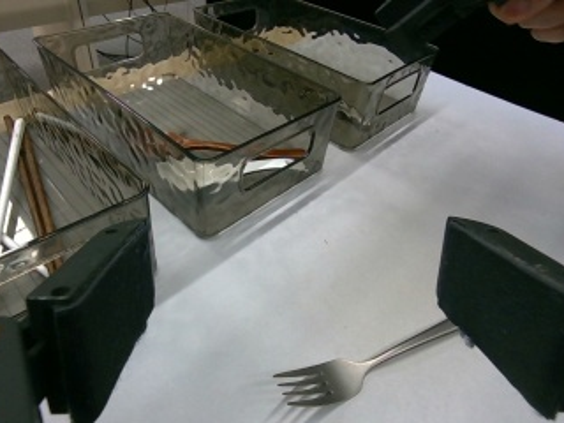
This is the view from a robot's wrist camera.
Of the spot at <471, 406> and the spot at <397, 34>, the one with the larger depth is the spot at <397, 34>.
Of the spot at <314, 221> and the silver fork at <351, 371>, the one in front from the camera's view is the silver fork at <351, 371>.
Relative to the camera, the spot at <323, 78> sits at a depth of 14.9 inches.
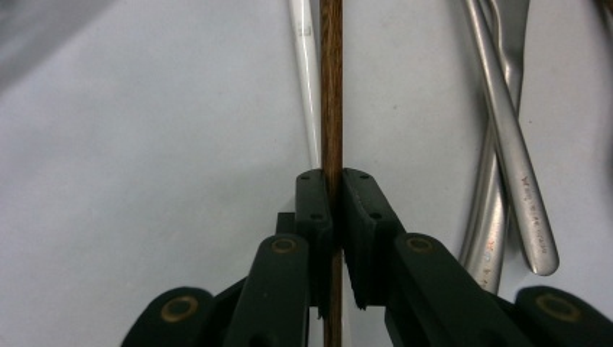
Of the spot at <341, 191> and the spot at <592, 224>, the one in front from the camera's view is the spot at <341, 191>.
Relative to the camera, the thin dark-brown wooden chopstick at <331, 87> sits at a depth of 4.2 inches.
